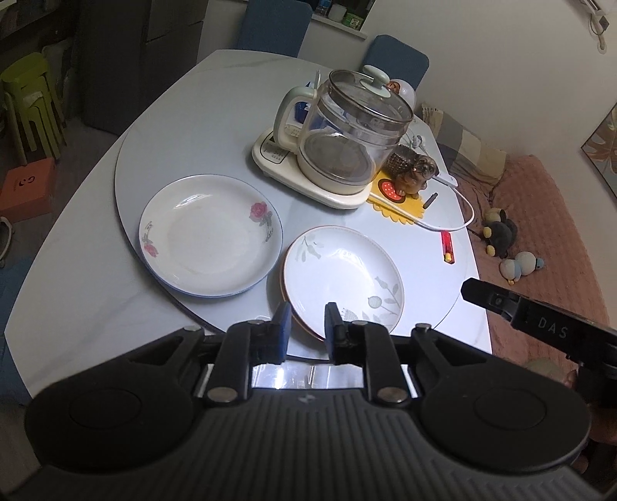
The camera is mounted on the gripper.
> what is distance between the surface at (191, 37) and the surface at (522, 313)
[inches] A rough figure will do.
approx. 72 in
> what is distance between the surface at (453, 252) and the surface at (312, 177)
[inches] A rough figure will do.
approx. 14 in
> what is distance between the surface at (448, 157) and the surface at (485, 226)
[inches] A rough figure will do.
approx. 19 in
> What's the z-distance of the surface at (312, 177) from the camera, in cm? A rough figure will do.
approx. 49 cm
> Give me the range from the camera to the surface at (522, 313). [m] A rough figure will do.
approx. 0.14 m
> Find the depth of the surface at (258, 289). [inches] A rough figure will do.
approx. 16 in
